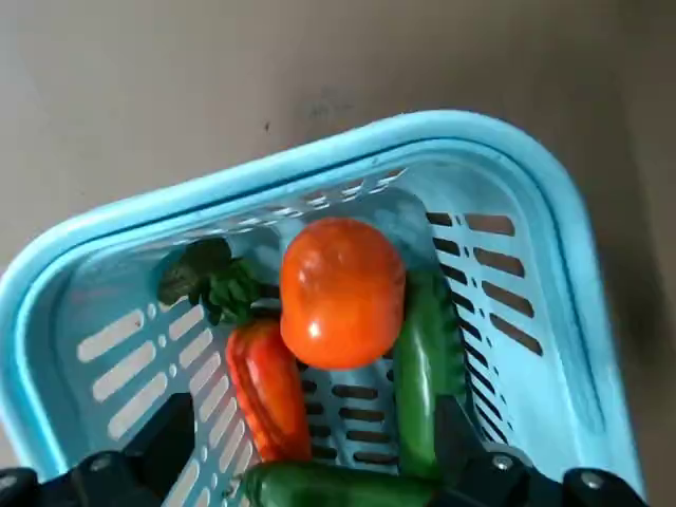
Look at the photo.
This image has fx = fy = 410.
What's the along-axis gap between the gripper tips and the green vegetable at x=428, y=348 in cm? Leave out the unit.
9.3

how much do i slide the jaws over and up or down so they're lined up on the light-blue shopping basket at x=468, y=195
Answer in cm. Leave out the unit. Positive means right and up.
[6.4, 7.7]

Is the orange-red tomato at x=343, y=274 inside 4 cm of the manipulator's finger tips? Answer yes or no.
no

Compared with the jaws, is the green vegetable at x=428, y=348 on the left or the right?
right

